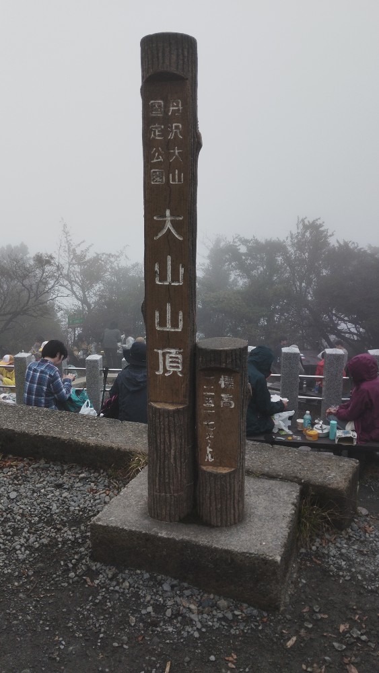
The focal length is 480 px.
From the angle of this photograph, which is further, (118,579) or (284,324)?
(284,324)

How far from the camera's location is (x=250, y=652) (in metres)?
2.54

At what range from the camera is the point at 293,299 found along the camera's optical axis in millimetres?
23906

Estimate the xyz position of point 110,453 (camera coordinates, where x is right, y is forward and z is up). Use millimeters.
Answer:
(-698, 4207, -1032)

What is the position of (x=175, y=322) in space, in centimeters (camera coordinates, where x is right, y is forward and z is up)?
(-8, 287, 9)

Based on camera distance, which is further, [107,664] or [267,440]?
[267,440]

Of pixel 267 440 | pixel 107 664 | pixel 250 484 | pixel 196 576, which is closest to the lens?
pixel 107 664

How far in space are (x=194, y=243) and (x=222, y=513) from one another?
1.69 metres

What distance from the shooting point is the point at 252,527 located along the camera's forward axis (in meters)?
3.01

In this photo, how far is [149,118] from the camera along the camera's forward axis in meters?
2.72

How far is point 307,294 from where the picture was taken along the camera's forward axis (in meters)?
24.7

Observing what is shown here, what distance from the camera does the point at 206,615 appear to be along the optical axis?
2.77m

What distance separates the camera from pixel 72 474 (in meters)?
4.20

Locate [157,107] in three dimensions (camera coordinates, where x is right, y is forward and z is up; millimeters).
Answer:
(-178, 2693, 1289)

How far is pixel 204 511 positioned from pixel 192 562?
308mm

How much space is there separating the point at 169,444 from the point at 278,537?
0.86 meters

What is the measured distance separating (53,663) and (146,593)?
2.08 ft

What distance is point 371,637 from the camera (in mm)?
2639

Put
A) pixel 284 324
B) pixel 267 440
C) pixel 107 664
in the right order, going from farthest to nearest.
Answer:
1. pixel 284 324
2. pixel 267 440
3. pixel 107 664

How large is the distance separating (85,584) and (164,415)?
1.17 meters

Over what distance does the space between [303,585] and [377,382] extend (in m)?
2.72

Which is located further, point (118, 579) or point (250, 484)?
point (250, 484)

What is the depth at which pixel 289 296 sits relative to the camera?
23891mm
